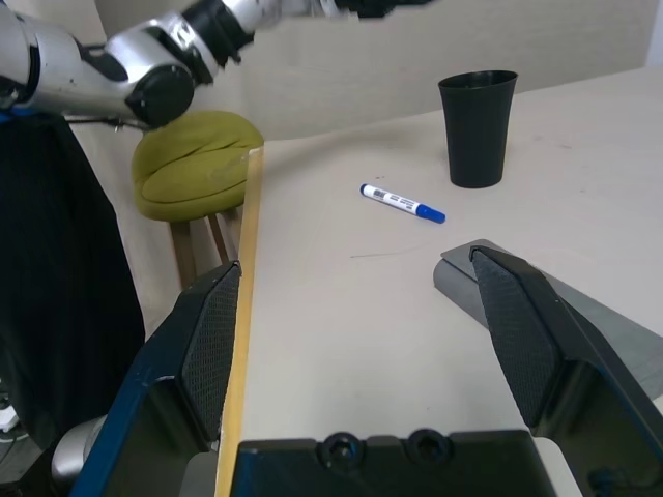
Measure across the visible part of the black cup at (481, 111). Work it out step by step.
True span ≈ 13.2 cm
Endpoints: (477, 72), (491, 184)
Span in the image = √((491 - 477)² + (184 - 72)²) = 113 px
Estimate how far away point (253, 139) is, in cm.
108.2
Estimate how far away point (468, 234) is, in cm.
40.6
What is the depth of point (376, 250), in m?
0.41
